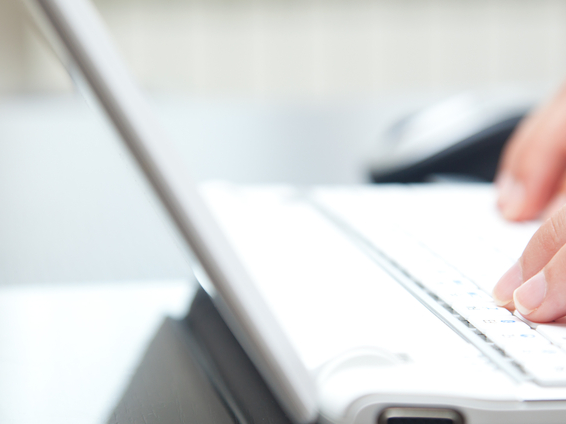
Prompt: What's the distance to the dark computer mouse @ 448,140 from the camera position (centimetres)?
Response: approximately 51.3 centimetres

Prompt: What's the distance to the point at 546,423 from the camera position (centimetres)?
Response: approximately 20.7 centimetres

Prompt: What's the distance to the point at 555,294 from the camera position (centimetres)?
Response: approximately 24.4 centimetres

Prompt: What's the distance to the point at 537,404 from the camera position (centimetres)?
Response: approximately 20.6 centimetres

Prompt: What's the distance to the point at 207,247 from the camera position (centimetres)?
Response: approximately 19.8 centimetres

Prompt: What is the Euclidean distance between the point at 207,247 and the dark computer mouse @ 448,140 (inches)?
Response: approximately 13.0 inches

